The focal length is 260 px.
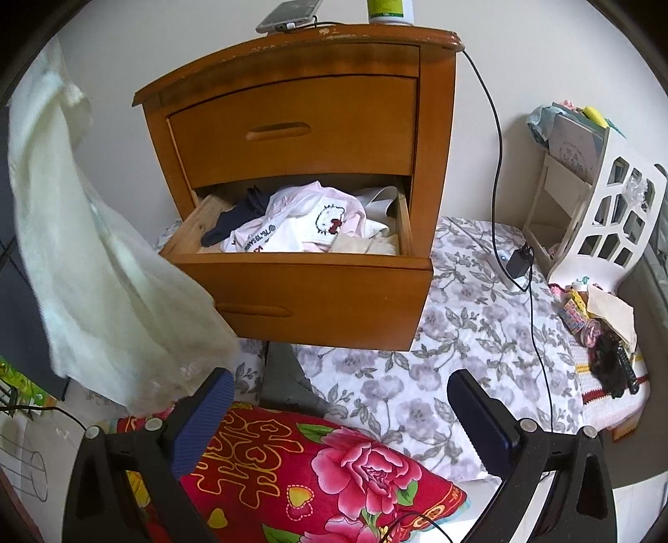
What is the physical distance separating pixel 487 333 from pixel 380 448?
1.093 ft

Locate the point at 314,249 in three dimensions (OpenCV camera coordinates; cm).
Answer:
(-3.0, -5.6, 32.3)

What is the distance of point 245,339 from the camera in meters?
0.488

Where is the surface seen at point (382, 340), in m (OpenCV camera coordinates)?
(0.053, 0.056, 0.305)

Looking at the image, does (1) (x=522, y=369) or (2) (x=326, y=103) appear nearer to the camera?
(2) (x=326, y=103)

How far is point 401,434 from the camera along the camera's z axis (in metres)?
0.353

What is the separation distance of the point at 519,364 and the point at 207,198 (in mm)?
682

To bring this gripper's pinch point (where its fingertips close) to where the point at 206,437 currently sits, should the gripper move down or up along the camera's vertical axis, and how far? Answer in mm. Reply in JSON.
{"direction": "down", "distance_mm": 18}

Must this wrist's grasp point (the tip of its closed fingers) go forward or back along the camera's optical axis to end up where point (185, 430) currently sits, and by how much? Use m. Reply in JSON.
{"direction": "back", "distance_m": 0.064}

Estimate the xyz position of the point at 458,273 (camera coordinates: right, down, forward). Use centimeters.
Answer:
(28.6, -4.8, 56.3)

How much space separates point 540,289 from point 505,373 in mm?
287

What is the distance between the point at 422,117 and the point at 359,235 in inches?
7.18

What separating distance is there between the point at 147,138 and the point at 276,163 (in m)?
0.765

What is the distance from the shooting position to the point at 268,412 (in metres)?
0.291

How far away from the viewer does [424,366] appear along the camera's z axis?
426 mm

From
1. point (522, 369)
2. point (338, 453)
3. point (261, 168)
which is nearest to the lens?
point (338, 453)

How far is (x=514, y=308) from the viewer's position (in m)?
0.485

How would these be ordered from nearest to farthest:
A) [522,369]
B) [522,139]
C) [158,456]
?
1. [158,456]
2. [522,369]
3. [522,139]

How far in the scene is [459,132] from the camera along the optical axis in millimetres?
535

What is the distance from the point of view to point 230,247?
37.6cm

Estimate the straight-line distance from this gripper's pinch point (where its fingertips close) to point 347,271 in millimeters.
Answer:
113

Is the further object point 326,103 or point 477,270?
point 477,270

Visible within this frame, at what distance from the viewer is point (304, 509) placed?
175 mm

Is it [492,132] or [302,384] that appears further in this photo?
[492,132]

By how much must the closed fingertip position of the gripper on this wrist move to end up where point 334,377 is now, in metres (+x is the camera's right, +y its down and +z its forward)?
(-0.008, 0.109, 0.298)

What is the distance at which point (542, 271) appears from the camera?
55.4 centimetres

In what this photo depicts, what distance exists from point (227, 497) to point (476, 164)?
2.859ft
